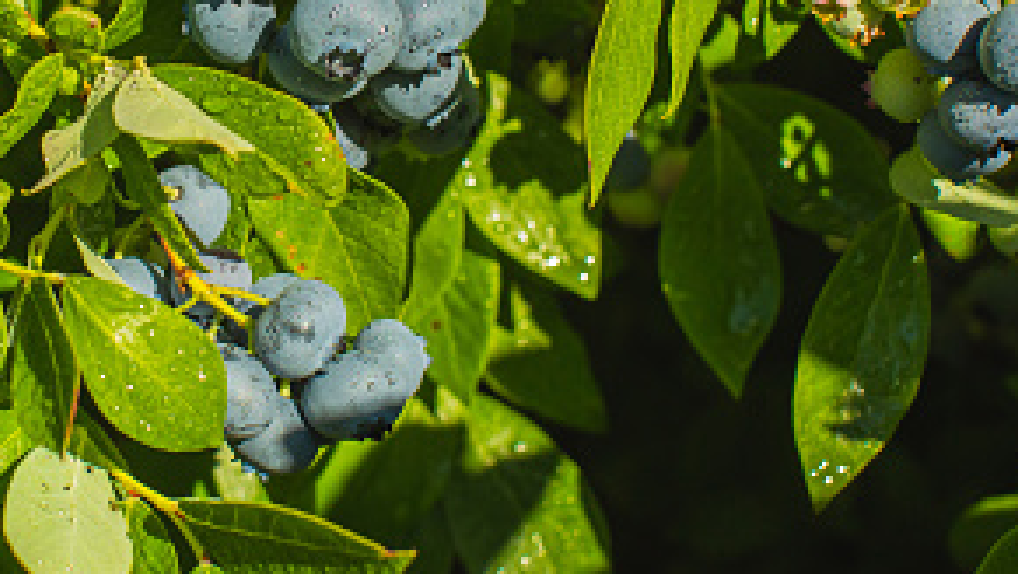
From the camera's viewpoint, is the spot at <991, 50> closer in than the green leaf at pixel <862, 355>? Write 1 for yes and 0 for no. 1
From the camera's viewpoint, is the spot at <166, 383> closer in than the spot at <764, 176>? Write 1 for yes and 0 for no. 1
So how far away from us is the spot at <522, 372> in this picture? Along the camera's viewing axis, the spot at <522, 372> is 0.373 m out.
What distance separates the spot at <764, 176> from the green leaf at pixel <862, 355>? The actual distance between the spot at <764, 176> and the green leaf at pixel <862, 355> is close to 0.047 m.
